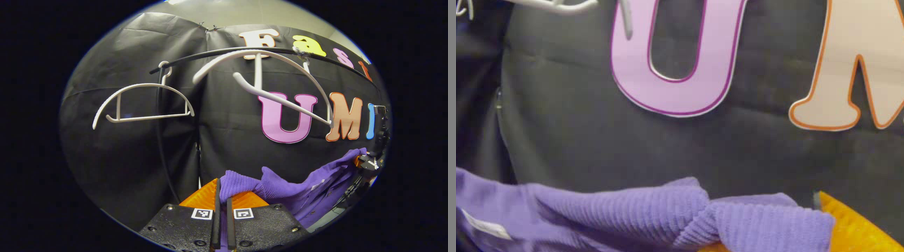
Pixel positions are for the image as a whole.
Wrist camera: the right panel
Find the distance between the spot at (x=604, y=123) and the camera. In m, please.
0.543m.
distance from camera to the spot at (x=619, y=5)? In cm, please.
46.7cm.
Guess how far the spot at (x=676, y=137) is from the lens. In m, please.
0.485m.
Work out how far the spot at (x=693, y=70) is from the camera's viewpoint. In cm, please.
44.1cm.
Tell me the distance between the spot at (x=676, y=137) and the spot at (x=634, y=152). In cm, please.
10.8cm.
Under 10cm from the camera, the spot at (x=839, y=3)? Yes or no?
No.
